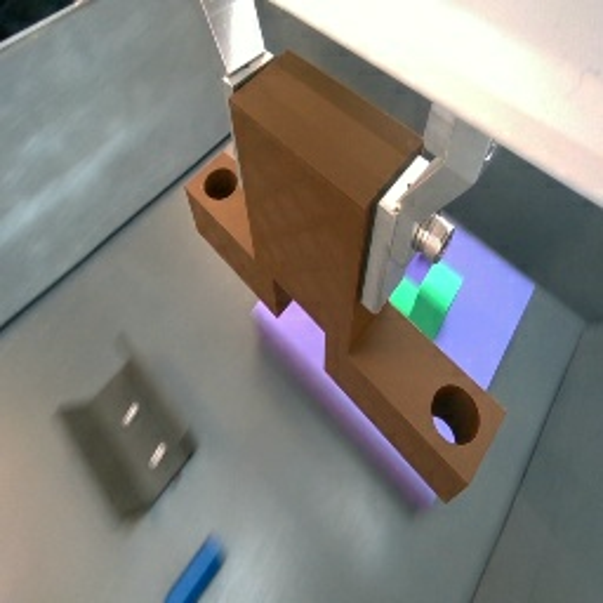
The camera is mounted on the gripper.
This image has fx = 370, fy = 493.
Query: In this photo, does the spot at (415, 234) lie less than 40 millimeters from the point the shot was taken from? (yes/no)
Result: No
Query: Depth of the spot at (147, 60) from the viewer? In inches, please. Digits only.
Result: 20.8
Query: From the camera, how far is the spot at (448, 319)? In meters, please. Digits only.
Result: 0.402
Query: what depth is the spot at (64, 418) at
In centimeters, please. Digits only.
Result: 37.3
